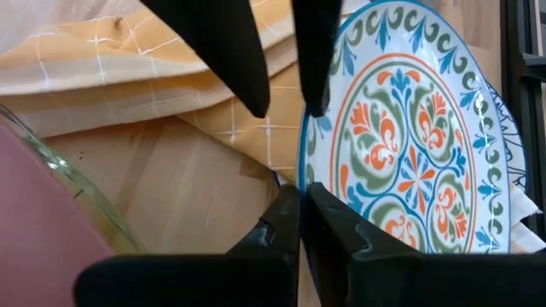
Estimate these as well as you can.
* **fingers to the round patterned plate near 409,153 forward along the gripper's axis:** 5 cm.
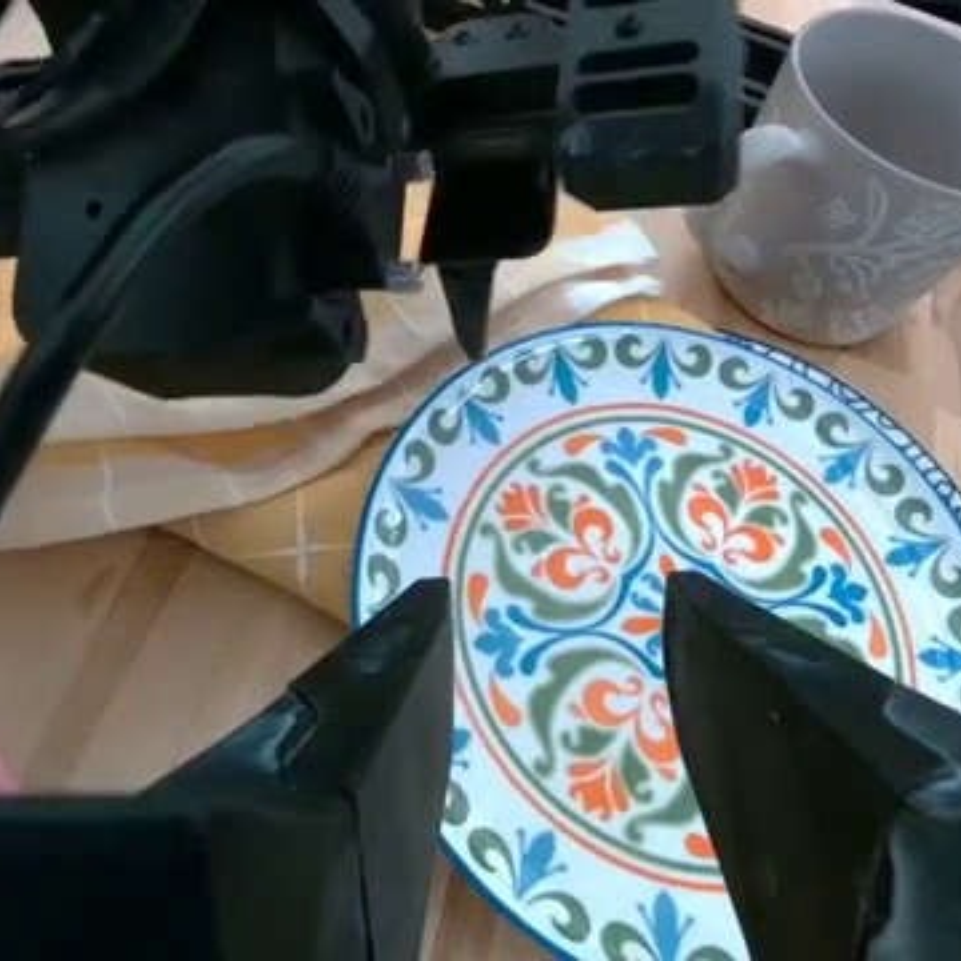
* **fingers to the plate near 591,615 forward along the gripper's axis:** 13 cm.
